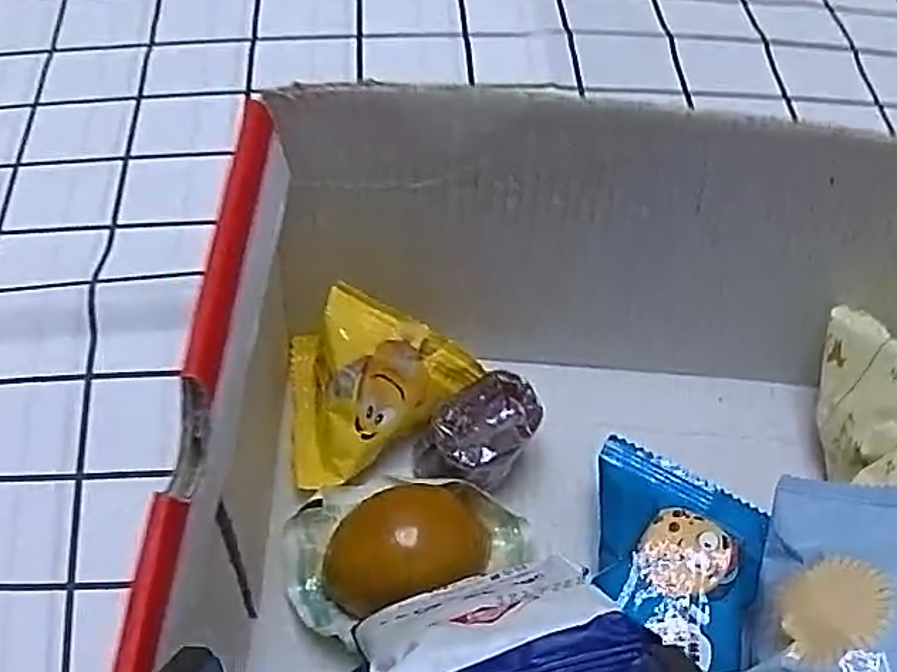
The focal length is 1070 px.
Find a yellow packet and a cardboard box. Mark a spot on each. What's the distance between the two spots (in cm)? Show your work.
Yellow packet: pixel (374, 370), depth ≈ 31.2 cm
Cardboard box: pixel (643, 260), depth ≈ 31.5 cm
Gap in the image plane ≈ 8.7 cm
Depth gap = 31.5 − 31.2 = 0.3 cm
Total distance = √(gap in the image plane² + depth gap²) = √(8.7² + 0.3²) = 8.7 cm
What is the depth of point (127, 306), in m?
0.369
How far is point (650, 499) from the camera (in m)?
0.299
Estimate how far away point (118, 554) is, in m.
0.316
